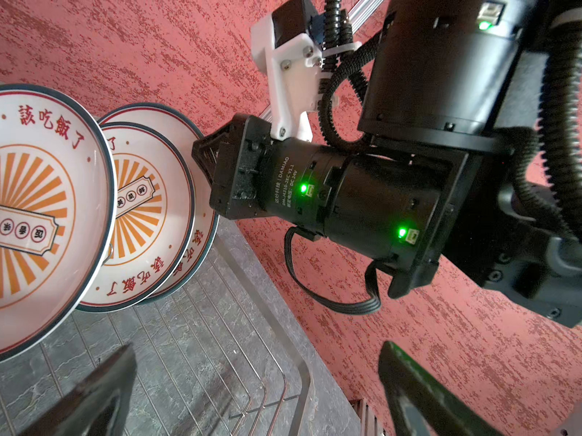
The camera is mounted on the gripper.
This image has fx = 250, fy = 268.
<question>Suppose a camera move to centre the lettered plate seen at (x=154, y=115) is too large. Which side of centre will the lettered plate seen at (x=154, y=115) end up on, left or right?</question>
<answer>Right</answer>
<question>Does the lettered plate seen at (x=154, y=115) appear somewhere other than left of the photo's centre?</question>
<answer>No</answer>
